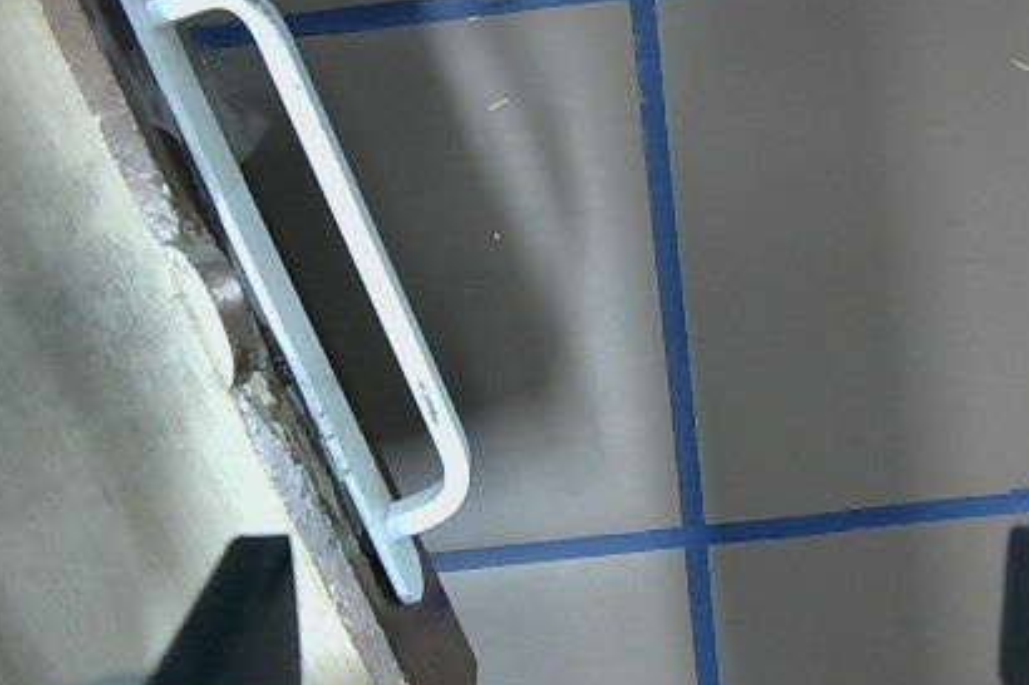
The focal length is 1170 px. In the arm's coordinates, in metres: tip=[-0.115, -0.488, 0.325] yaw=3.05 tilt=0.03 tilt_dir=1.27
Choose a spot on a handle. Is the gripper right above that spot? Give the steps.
Handle: at (390, 520)
Where the gripper would land: (614, 179)
Error right in the image ≈ -0.068 m
Error up in the image ≈ -0.073 m
Image right, in the arm's axes = (cos(yaw), sin(yaw)) = (cos(3.05), sin(3.05)) = (-0.996, 0.091)
Image up, in the arm's axes = (-sin(yaw), cos(yaw)) = (-0.091, -0.996)
Move = error right × image right + error up × image up = -0.068 × (-0.996, 0.091) + (-0.073) × (-0.091, -0.996) = (0.074, 0.067) m
New position = tip + move = (-0.115, -0.488) + (0.074, 0.067) = (-0.041, -0.421) m
Distance to move = √(0.074² + 0.067²) = 0.100 m
Lined up (within 0.02 m)? 0.100 ≥ 0.02, so no
